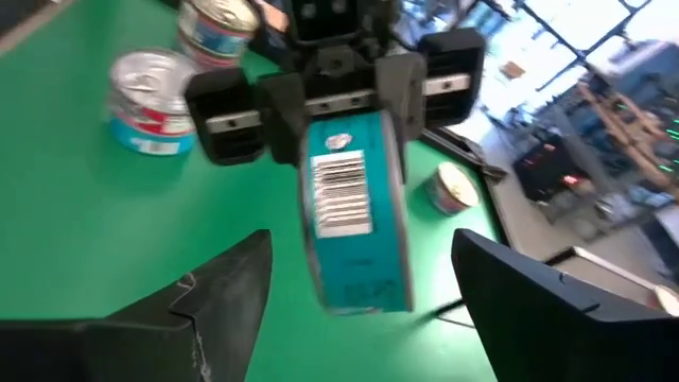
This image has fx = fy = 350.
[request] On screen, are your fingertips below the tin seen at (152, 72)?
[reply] yes
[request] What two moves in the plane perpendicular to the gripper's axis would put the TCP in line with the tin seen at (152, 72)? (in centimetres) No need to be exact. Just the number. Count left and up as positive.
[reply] +18, +5
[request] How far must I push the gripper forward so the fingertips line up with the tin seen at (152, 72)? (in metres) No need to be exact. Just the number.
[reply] 0.23
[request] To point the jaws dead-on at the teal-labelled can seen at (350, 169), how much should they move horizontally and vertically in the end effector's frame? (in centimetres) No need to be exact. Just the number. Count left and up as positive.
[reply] +1, +2
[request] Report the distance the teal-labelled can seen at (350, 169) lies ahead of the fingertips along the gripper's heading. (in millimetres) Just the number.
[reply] 13
